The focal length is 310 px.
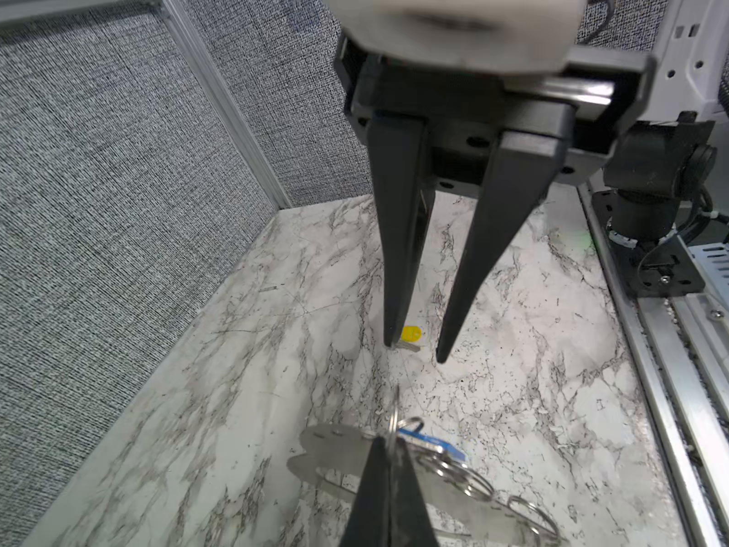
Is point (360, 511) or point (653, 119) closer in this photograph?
point (360, 511)

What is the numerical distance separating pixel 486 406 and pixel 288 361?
0.931 feet

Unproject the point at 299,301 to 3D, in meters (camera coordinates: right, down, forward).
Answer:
(-0.112, 0.048, 0.553)

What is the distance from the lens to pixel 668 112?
27.4cm

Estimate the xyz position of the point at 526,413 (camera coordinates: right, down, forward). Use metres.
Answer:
(0.163, 0.132, 0.292)

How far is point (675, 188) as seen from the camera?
0.295 m

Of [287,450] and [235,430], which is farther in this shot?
[235,430]

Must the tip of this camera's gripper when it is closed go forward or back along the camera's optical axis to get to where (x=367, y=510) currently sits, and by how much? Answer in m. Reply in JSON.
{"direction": "back", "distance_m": 0.028}

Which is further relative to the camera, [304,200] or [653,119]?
[304,200]

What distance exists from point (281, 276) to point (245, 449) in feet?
1.039

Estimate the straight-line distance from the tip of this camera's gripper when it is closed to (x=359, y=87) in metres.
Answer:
0.114

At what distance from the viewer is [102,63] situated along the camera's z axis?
580 millimetres

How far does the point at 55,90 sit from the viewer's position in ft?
1.715

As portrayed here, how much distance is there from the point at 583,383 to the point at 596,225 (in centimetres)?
23.9

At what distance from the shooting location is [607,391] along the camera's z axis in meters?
0.277

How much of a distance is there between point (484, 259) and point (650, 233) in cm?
39.2

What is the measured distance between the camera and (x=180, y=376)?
1.738 feet

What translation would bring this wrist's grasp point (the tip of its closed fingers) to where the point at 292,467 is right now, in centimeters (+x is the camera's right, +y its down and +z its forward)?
(-8.2, 14.3, 23.7)

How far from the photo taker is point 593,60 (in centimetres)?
8.8

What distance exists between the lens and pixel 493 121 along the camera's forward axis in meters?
0.095

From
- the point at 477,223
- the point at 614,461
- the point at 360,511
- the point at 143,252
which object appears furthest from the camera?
the point at 143,252

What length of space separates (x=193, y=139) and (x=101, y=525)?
2.165ft

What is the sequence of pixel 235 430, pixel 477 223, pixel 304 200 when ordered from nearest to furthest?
pixel 477 223 → pixel 235 430 → pixel 304 200

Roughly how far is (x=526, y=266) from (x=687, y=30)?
259mm

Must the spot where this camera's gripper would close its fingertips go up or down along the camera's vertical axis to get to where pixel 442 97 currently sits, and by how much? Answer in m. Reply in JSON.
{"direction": "up", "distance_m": 0.107}

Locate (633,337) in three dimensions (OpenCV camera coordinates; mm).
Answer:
(286, 64, 302)

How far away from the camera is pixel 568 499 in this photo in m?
0.236
